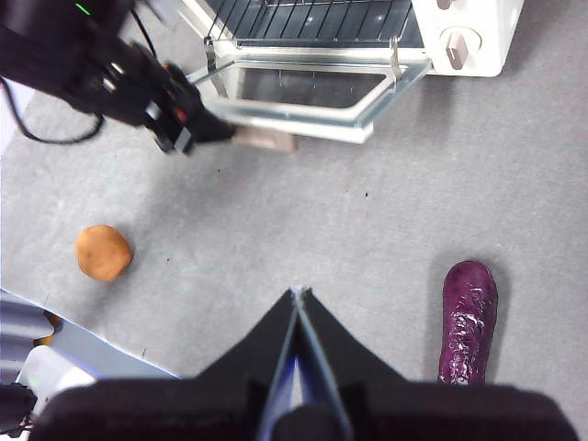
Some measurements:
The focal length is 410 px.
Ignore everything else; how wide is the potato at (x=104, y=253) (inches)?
Approx. 3.2 in

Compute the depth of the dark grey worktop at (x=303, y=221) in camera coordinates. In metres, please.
Approx. 0.483 m

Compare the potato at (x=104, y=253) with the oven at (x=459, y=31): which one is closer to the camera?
The oven

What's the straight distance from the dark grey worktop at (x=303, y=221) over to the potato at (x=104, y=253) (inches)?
Approx. 10.5 in

